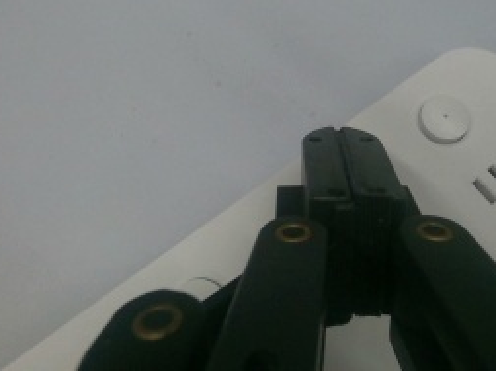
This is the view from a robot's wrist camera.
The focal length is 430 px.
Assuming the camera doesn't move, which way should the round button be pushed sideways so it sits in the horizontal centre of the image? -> left
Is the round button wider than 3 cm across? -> nope
